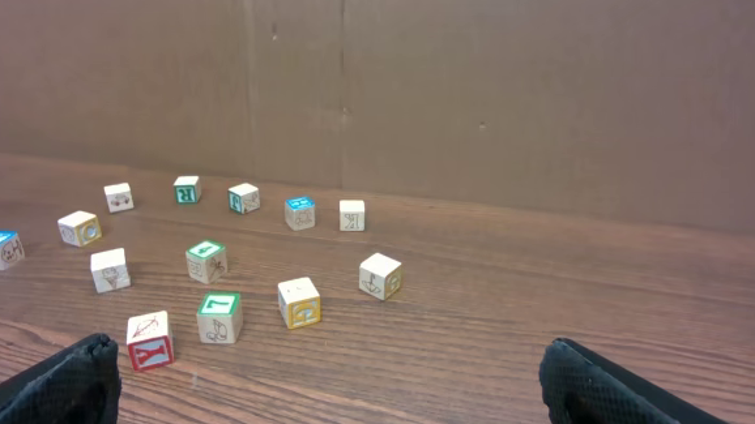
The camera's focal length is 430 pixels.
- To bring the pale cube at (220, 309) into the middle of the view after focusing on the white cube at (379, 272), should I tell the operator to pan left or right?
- left
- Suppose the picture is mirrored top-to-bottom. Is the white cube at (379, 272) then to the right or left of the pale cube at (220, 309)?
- right
